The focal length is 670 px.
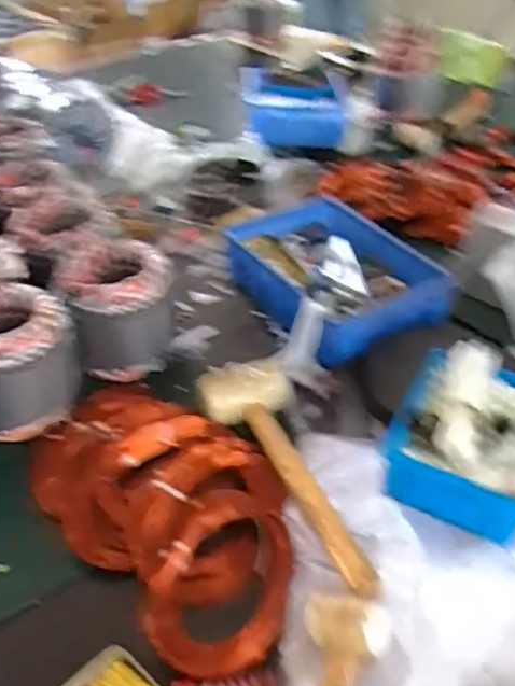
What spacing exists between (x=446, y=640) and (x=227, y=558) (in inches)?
8.42

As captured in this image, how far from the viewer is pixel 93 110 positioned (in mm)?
1294

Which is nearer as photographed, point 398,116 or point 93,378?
point 93,378

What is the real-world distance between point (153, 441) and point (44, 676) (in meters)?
0.239

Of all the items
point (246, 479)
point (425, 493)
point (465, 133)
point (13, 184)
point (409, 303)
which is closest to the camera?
point (425, 493)

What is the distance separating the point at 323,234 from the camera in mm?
1064

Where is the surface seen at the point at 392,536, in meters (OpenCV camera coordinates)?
(0.126, 0.181, 0.623)

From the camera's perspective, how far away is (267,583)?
61.6cm

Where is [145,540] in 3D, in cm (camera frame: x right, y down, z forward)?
(-10.9, 19.3, 65.5)

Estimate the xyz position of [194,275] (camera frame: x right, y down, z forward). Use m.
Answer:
(-0.098, -0.106, 1.049)

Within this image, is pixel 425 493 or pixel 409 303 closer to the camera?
pixel 425 493

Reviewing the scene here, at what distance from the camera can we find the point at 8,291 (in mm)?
748

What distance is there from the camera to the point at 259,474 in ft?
2.265

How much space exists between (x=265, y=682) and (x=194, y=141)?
997 millimetres

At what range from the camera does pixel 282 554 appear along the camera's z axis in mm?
629

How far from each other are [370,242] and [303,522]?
1.765 ft

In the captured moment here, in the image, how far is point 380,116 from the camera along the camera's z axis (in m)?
1.481

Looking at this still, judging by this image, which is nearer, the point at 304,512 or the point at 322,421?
the point at 304,512

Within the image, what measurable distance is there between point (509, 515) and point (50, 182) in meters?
0.754

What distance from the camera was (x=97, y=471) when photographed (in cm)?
67.4

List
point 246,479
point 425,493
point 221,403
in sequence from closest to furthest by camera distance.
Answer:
point 425,493 → point 246,479 → point 221,403

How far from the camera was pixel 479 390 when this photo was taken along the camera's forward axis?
27.73 inches

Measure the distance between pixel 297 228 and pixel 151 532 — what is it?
570mm
